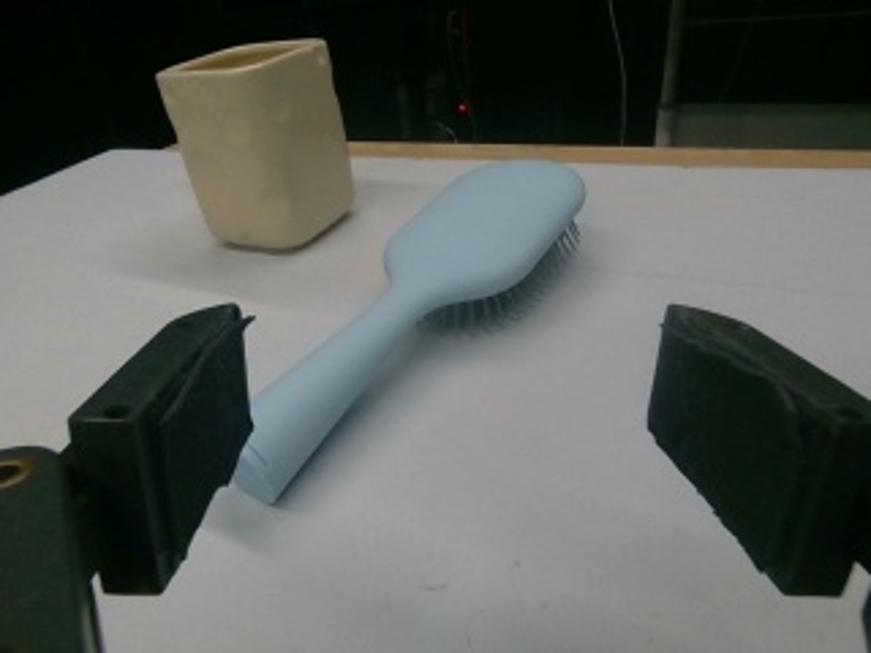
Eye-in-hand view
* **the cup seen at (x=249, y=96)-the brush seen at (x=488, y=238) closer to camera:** brush
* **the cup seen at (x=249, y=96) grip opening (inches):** 3.8
